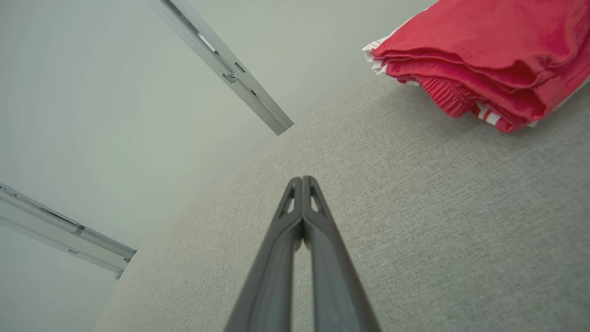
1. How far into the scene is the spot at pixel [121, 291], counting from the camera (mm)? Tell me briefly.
The range from the camera to the spot at pixel [121, 291] is 486 mm.
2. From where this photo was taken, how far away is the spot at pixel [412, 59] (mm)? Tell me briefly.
The spot at pixel [412, 59] sits 194 mm from the camera.
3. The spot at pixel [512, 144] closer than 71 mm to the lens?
no
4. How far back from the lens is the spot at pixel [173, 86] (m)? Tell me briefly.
Along the camera's viewing axis, the spot at pixel [173, 86] is 0.689 m out.
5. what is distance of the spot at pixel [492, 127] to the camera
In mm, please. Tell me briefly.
In camera coordinates, the spot at pixel [492, 127] has a depth of 178 mm.
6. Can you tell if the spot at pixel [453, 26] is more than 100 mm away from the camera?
yes
